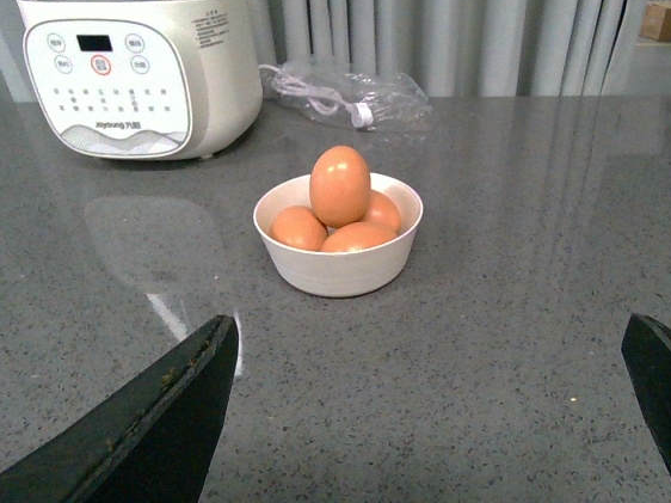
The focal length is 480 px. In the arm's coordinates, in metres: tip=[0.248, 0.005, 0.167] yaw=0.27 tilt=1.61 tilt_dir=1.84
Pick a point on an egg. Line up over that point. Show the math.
Egg: pixel (340, 177)
Spot straight below the gripper: below the picture
Offset right in the picture ≈ -0.037 m
Offset up in the picture ≈ 0.218 m
Picture right, in the arm's axes = (cos(yaw), sin(yaw)) = (cos(0.27), sin(0.27)) = (0.964, 0.267)
Picture up, in the arm's axes = (-sin(yaw), cos(yaw)) = (-0.267, 0.964)
Move = offset right * picture right + offset up * picture up = -0.037 * (0.964, 0.267) + 0.218 * (-0.267, 0.964) = (-0.094, 0.200) m
Target = tip + move = (0.248, 0.005) + (-0.094, 0.200) = (0.154, 0.205) m
Distance to move = sqrt((-0.094)^2 + 0.200^2) = 0.221 m
Already lined up (within 0.02 m)? 0.221 >= 0.02, so no
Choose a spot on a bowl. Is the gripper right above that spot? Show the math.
Bowl: pixel (336, 275)
Spot straight below the gripper: below the picture
Offset right in the picture ≈ -0.040 m
Offset up in the picture ≈ 0.173 m
Picture right, in the arm's axes = (cos(yaw), sin(yaw)) = (cos(0.27), sin(0.27)) = (0.964, 0.267)
Picture up, in the arm's axes = (-sin(yaw), cos(yaw)) = (-0.267, 0.964)
Move = offset right * picture right + offset up * picture up = -0.040 * (0.964, 0.267) + 0.173 * (-0.267, 0.964) = (-0.085, 0.156) m
Target = tip + move = (0.248, 0.005) + (-0.085, 0.156) = (0.163, 0.161) m
Distance to move = sqrt((-0.085)^2 + 0.156^2) = 0.178 m
Lined up (within 0.02 m)? 0.178 >= 0.02, so no
